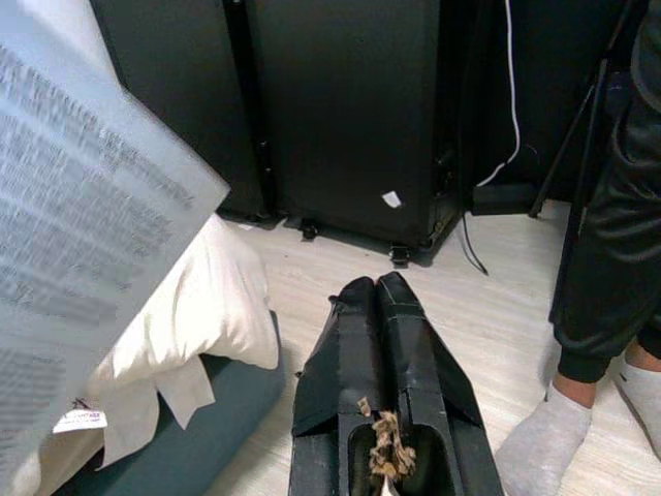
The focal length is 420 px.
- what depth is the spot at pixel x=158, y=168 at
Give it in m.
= 0.153
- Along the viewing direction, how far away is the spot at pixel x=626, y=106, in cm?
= 50.3
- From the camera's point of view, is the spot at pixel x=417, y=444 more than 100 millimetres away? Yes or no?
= no
